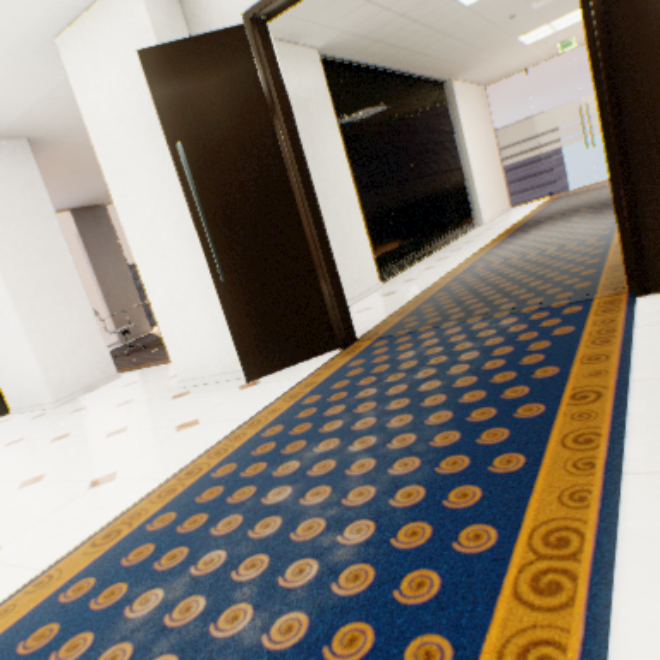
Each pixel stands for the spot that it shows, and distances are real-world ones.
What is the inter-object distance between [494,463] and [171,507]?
1.31 meters

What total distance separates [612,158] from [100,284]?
1031 cm

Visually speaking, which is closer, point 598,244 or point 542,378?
point 542,378

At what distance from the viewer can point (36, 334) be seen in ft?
19.1

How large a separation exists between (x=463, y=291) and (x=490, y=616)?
14.3 ft

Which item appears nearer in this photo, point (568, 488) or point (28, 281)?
point (568, 488)

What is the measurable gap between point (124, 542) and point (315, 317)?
8.61ft

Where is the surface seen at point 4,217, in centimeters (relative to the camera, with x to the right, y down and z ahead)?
(-360, -123, 575)

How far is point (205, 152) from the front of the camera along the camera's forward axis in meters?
4.01

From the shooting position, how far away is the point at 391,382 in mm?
3179

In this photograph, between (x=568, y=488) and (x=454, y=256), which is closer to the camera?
(x=568, y=488)

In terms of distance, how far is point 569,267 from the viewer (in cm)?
501

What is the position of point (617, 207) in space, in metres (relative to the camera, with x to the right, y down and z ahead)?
(1.62, -0.68, 3.54)

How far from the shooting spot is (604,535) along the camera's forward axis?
1.42m

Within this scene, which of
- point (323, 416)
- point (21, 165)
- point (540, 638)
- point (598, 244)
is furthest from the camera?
point (21, 165)

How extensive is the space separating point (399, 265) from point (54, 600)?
24.7ft

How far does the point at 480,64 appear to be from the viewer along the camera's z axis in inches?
465

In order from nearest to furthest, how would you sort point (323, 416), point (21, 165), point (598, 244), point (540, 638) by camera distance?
point (540, 638)
point (323, 416)
point (598, 244)
point (21, 165)

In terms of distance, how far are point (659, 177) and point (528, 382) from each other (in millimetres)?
1423

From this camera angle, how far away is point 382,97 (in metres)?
9.26

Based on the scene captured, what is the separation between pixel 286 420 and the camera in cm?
302

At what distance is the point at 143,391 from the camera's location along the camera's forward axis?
5238mm

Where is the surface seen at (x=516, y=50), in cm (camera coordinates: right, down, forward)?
(344, -526, 1178)
